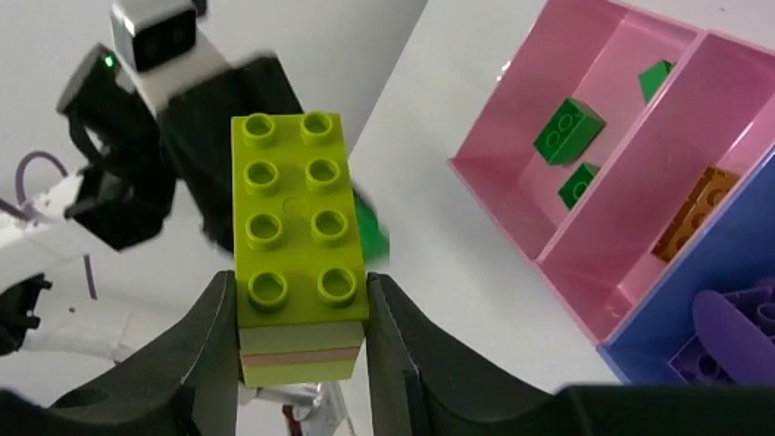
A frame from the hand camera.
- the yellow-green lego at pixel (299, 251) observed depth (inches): 5.5
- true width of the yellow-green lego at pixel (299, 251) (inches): 1.2
